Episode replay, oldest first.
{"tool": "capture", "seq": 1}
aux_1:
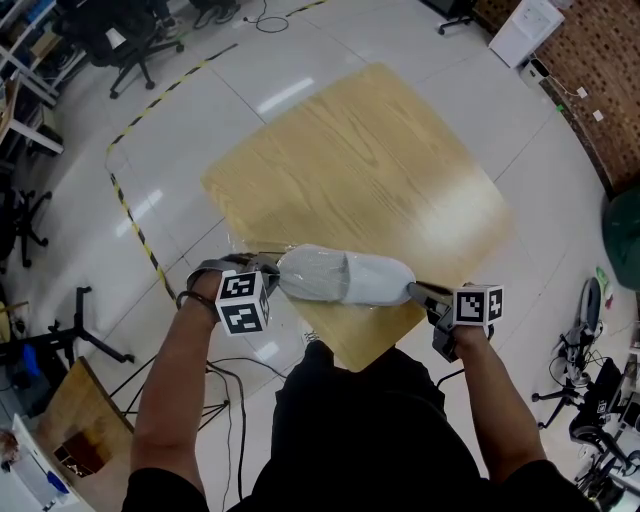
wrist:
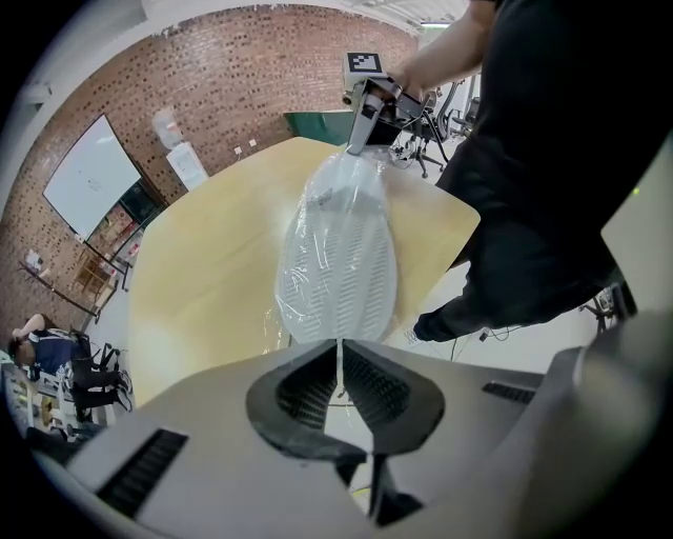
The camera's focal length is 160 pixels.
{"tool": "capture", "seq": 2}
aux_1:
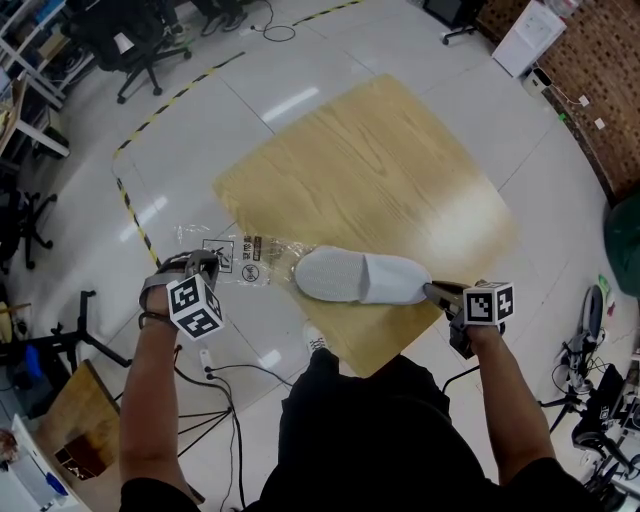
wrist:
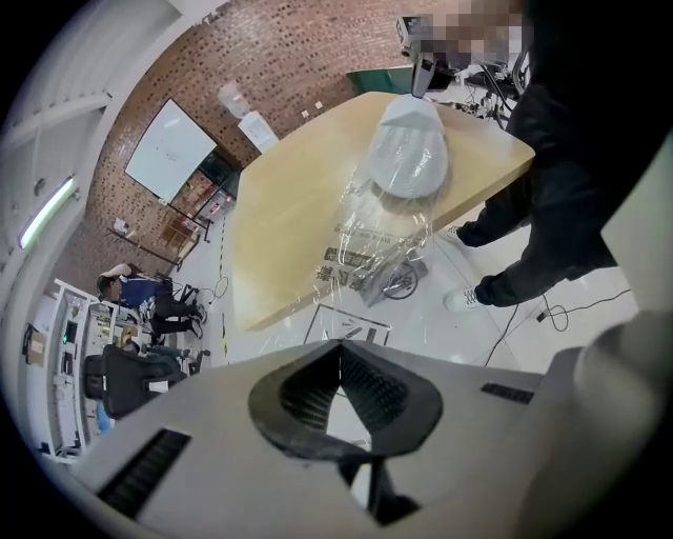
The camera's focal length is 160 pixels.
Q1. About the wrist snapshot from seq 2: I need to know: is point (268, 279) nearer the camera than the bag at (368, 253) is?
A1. nope

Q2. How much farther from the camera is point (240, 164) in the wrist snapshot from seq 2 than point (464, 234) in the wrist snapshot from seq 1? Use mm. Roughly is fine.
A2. 1829 millimetres

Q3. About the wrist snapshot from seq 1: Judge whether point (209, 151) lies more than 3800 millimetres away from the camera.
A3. nope

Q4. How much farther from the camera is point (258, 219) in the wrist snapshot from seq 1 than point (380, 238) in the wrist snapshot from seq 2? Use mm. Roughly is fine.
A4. 40 millimetres

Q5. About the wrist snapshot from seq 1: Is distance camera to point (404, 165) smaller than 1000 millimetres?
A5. nope

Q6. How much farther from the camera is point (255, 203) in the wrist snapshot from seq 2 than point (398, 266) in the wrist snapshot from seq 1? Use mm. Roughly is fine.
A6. 176 millimetres

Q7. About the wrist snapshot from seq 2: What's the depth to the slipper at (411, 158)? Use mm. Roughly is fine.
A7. 193 millimetres

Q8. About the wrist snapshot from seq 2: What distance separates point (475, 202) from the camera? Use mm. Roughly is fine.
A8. 164 millimetres

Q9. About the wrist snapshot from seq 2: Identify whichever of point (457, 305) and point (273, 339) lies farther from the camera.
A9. point (273, 339)

